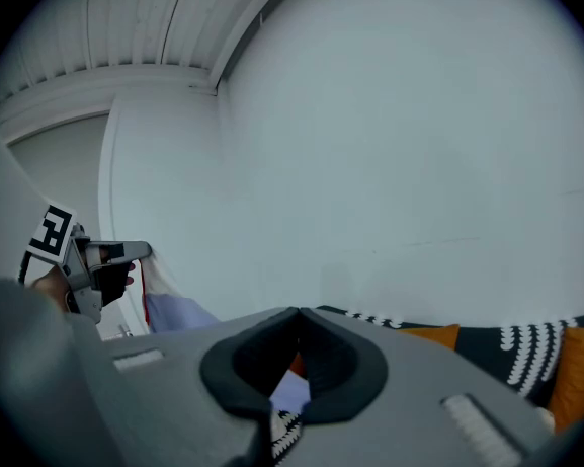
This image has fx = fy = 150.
Which one is more in the foreground, the point at [238, 288] or the point at [418, 167]?

It's the point at [418, 167].

What's the distance to the point at [361, 256] from the camera position?

The depth is 534mm.

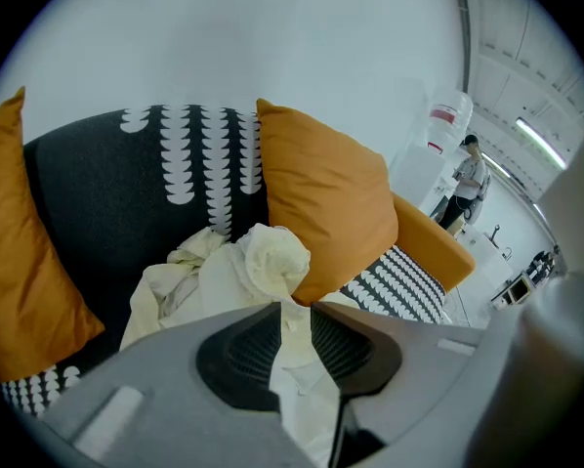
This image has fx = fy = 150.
Which one is more in the foreground, the point at [238, 165] or the point at [170, 155]?

It's the point at [170, 155].

What's the distance to the point at [200, 225] from the camera position?

The depth is 258mm.

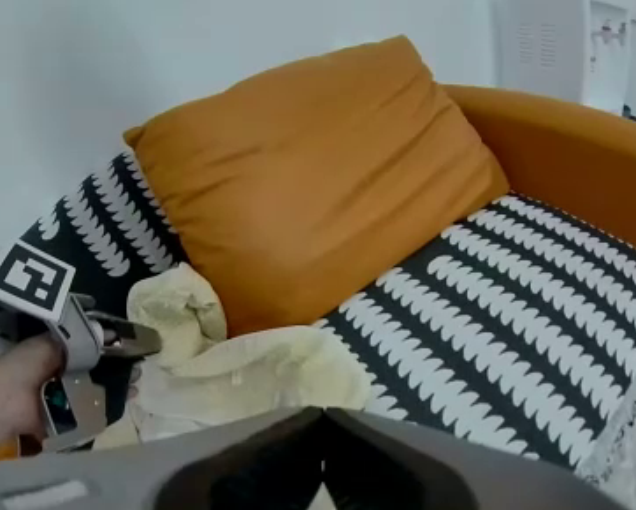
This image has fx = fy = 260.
Which one is more in the foreground, the point at [102, 394] or the point at [255, 159]?

It's the point at [102, 394].

What's the distance to the point at [236, 303] from the camera position?

The depth is 315mm.

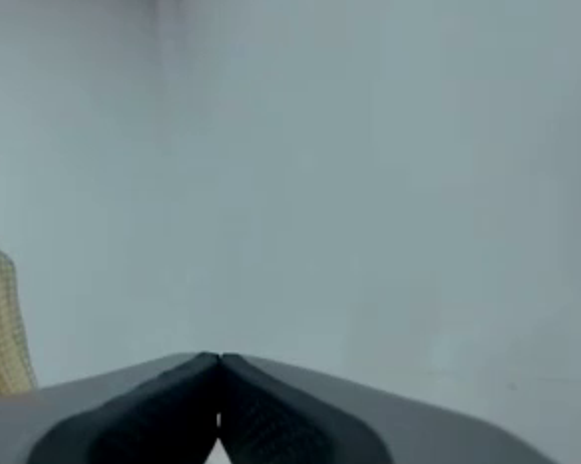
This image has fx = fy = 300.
Which one is more in the foreground, the point at [291, 32] or the point at [144, 241]?

It's the point at [291, 32].

What's the distance to the point at [162, 228] from the camera position?

The depth is 1063mm.

